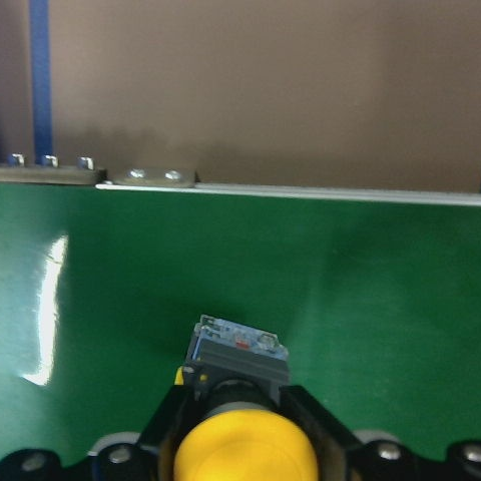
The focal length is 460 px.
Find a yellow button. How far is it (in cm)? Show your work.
Location: (244, 445)
Opposite edges: (180, 445), (311, 445)
Size in pixels = 311 − 180 = 131 px
Actual size ≈ 3.4 cm
Depth = focal length × actual size ÷ size in pixels = 460 × 3.4 ÷ 131 = 11.9 cm
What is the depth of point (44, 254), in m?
0.195
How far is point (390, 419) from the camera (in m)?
0.210
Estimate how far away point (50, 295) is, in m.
0.199
